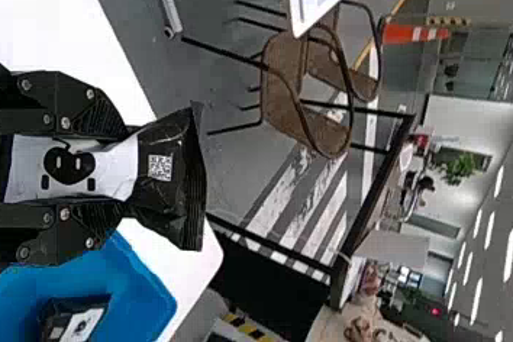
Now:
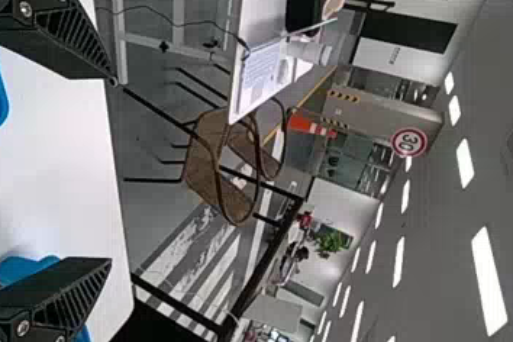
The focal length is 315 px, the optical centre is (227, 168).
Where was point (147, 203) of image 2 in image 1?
[237, 154]
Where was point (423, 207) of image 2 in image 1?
out of view
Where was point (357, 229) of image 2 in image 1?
[496, 146]
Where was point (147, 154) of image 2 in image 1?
[224, 103]
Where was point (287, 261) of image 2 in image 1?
[408, 194]
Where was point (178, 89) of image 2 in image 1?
[242, 24]
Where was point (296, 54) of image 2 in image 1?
out of view
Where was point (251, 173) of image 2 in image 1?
[346, 100]
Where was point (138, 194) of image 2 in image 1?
[226, 146]
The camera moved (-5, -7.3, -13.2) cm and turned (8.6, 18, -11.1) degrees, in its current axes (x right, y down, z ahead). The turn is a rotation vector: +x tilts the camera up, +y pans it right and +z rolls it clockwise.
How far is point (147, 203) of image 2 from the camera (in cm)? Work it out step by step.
Same point in image 1: (237, 154)
Lens distortion: small
Without the rotation = (237, 154) rotated by (-8.6, -18, 11.1) degrees = (134, 194)
Shift in x = 134 - 147 = -13 px
Pixels from centre = 134 - 227 = -93 px
Depth = (focal length * move right - pixels from centre * move ahead) / shift = (315 * (-5) - (-93) * (-13.2)) / (-13) = (-1575 - 1227.6) / (-13) = -2802.6 / (-13) = 215.6 cm
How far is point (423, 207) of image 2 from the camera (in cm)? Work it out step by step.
Same point in image 1: out of view, so can't triangulate
Estimated depth ~ 601.6 cm
